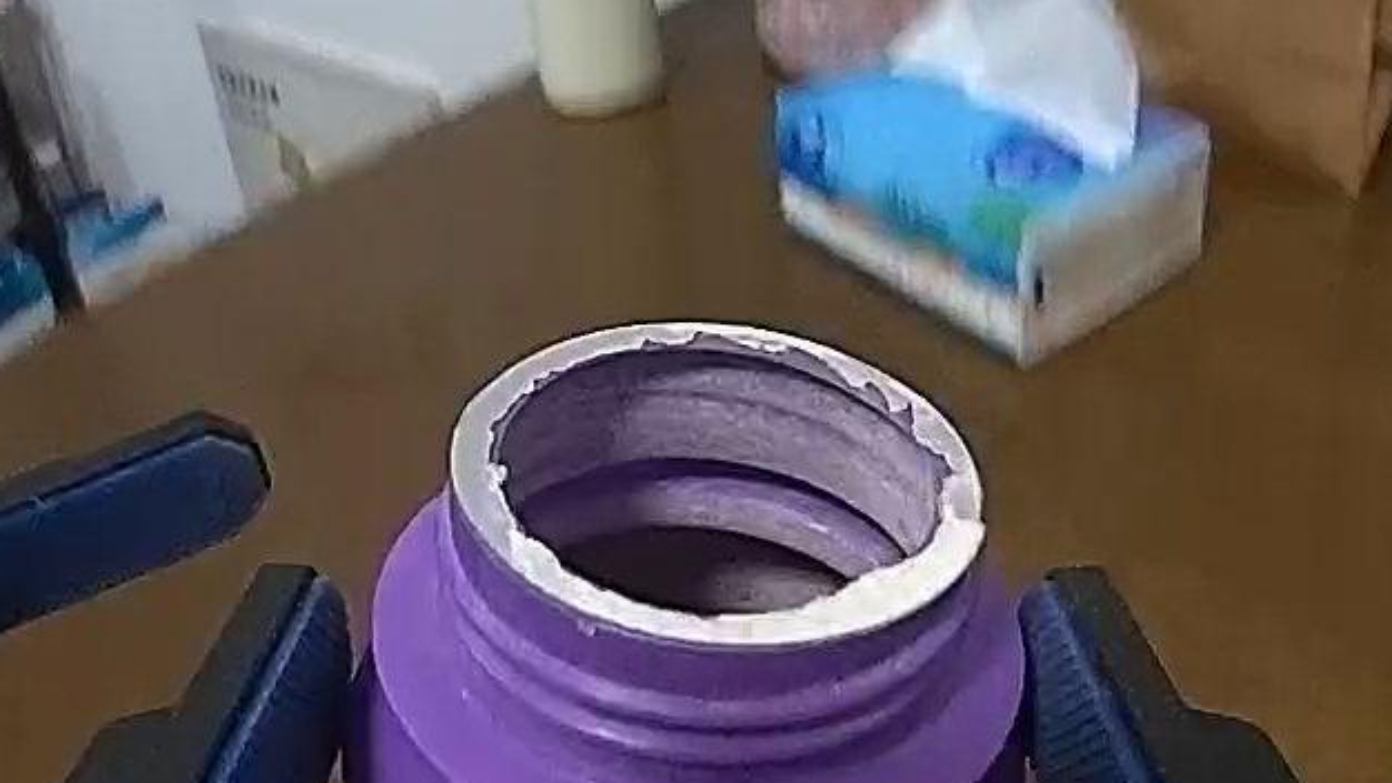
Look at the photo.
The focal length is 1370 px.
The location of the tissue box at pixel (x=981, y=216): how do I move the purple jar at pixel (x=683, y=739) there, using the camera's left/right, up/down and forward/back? Right: 98 millimeters, then up: 39 millimeters, then forward: 354 millimeters
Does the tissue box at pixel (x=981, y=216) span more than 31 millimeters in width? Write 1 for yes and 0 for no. 1
